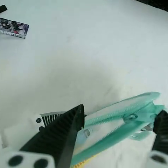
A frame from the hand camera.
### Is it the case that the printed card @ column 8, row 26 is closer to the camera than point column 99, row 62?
No.

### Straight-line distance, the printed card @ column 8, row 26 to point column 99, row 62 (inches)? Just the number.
11

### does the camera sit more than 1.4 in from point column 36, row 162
Yes.

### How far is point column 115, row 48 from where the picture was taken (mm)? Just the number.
401

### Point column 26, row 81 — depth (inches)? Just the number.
16

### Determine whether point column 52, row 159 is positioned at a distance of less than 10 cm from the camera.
Yes.

